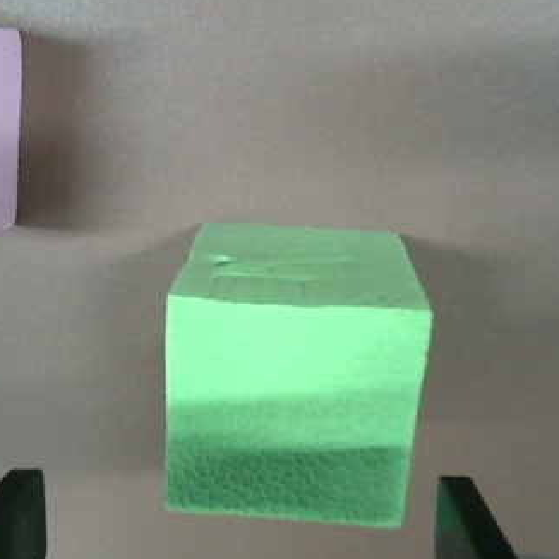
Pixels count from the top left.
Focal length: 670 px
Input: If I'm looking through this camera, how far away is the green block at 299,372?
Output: Approximately 155mm.
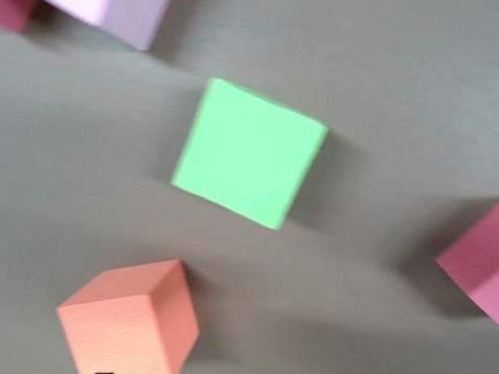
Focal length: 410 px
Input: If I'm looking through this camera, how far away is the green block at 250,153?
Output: Approximately 206mm.
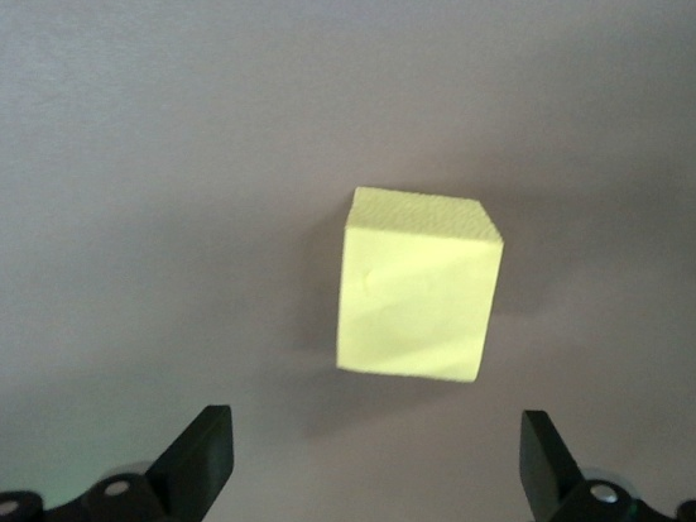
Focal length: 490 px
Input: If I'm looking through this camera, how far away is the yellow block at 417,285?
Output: Approximately 186mm.
